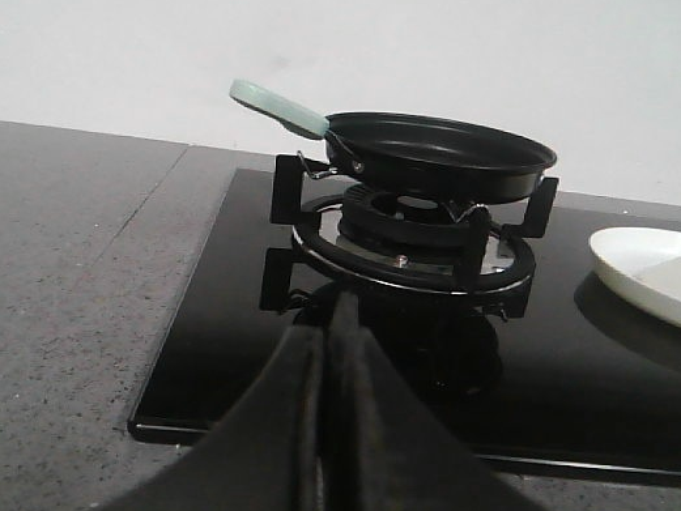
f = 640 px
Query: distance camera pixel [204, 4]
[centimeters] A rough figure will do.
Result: 66 cm
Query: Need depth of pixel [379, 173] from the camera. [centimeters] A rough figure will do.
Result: 39 cm
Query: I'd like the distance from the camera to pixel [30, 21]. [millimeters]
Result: 655 mm
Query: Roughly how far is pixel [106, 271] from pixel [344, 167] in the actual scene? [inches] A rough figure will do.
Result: 6 in
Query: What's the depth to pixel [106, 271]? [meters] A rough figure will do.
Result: 0.38 m
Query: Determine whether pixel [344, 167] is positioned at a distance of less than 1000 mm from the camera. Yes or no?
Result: yes
